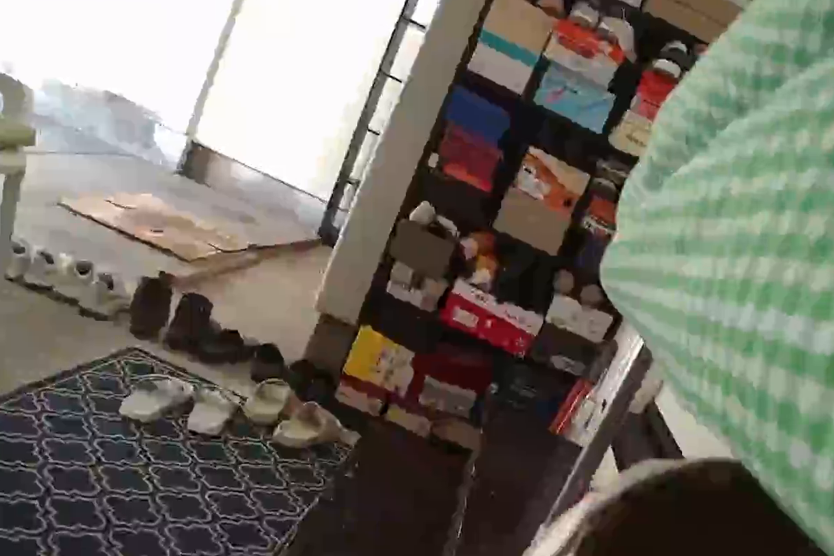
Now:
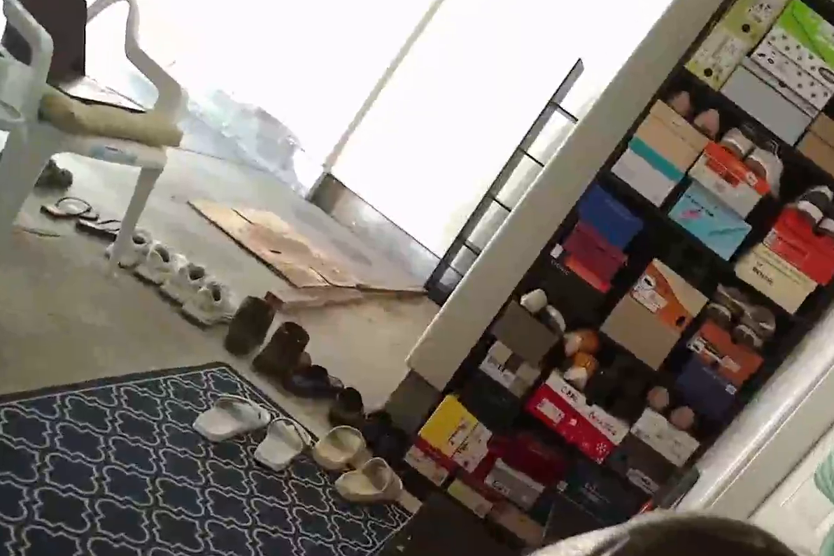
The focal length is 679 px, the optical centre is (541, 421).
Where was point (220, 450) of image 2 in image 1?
[152, 428]
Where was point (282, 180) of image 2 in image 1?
[147, 159]
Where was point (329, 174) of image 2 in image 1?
[193, 142]
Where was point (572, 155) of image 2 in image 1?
[426, 63]
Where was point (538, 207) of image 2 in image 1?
[405, 123]
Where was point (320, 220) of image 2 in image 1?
[195, 191]
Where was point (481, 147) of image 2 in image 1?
[338, 78]
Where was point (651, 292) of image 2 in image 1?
[534, 181]
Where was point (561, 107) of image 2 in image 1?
[412, 20]
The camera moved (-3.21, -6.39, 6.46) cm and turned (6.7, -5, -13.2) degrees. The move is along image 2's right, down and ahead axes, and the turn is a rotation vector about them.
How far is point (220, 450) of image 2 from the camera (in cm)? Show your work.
Same point in image 1: (152, 428)
Lens distortion: too large to triangulate
Depth ≈ 160.7 cm
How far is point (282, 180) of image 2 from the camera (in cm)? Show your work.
Same point in image 1: (147, 159)
Lens distortion: too large to triangulate
Depth ≈ 465.0 cm
